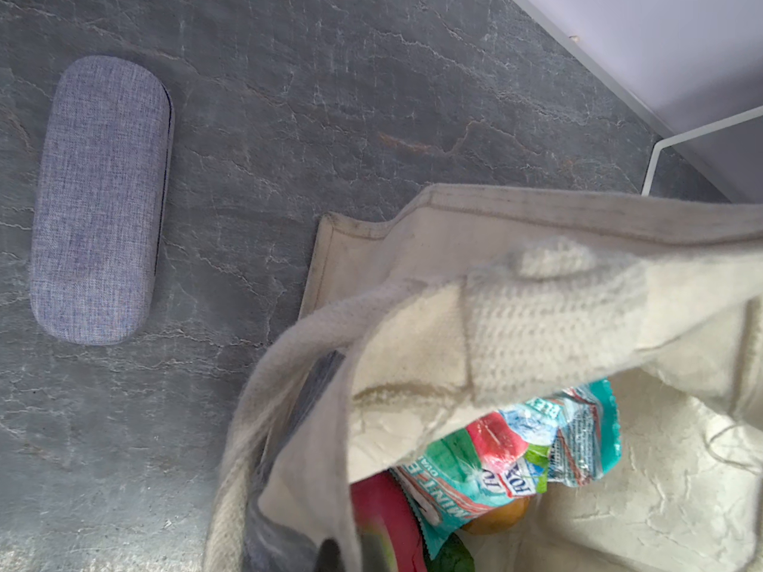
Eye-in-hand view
| the grey fabric case maximum length | 15.8cm |
| the grey fabric case distance from viewpoint | 23.1cm |
